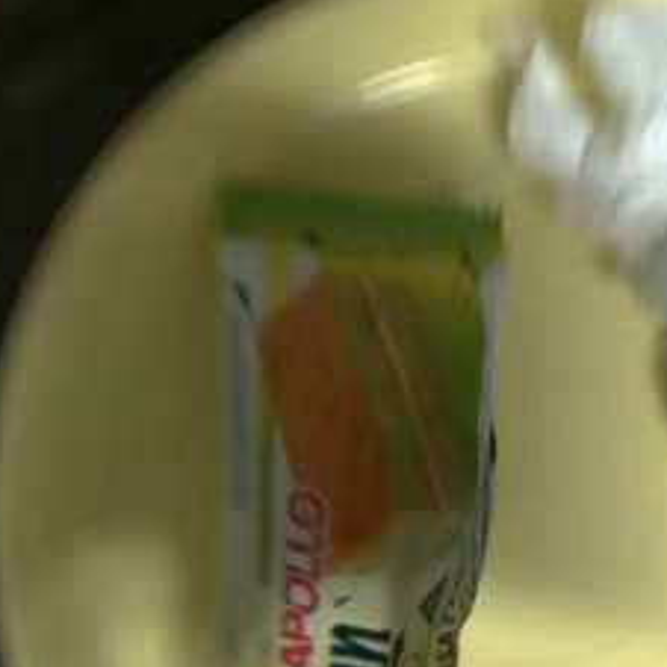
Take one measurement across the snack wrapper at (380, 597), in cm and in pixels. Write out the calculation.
True span ≈ 4.3 cm
Endpoints: (225, 589), (470, 602)
Span in the image = √((470 − 225)² + (602 − 589)²) = 245 px
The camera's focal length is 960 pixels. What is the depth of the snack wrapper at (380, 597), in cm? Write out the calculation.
Distance from the camera = focal length × true span / span in the image = 960 × 4.3 / 245 = 16.8 cm
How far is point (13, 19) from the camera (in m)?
0.19
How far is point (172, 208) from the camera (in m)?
0.17
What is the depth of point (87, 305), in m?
0.16
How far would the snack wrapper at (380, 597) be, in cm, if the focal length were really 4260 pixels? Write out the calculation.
Distance from the camera = focal length × true span / span in the image = 4260 × 4.3 / 245 = 74.8 cm
